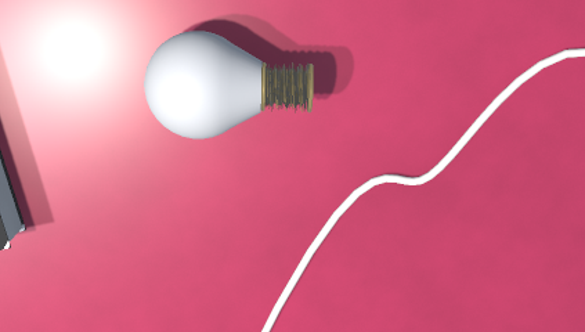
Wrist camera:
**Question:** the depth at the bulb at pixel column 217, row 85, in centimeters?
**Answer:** 41.1 cm

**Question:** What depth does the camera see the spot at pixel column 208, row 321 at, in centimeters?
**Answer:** 49.6 cm

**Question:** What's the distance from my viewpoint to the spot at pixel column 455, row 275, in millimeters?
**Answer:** 494 mm

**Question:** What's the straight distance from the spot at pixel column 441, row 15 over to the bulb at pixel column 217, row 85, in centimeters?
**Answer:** 13.1 cm

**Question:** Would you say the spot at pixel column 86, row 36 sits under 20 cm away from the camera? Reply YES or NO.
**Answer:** NO

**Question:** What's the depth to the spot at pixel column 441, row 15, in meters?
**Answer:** 0.457 m

